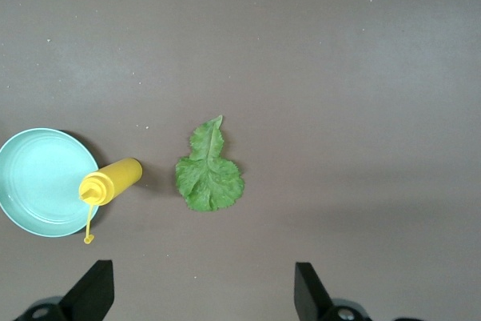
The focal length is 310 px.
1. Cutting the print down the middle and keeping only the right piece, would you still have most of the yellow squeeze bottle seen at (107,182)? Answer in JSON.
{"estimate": "no"}
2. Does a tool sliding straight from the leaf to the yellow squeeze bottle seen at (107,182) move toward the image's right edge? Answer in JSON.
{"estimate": "no"}
